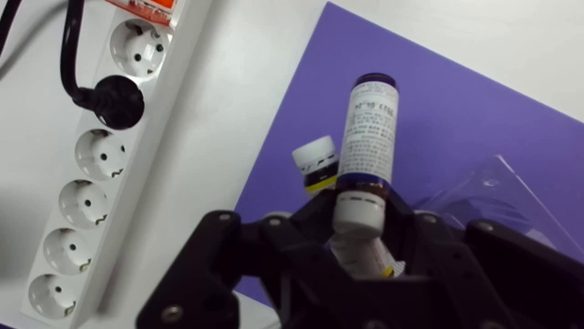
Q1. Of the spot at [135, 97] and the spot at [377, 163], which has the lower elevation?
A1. spot at [135, 97]

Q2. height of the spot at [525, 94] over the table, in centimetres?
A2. 0.0

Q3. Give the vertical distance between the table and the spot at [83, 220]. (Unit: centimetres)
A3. 2.6

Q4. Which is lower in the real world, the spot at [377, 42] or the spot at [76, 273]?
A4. spot at [377, 42]

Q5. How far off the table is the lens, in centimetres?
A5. 28.4

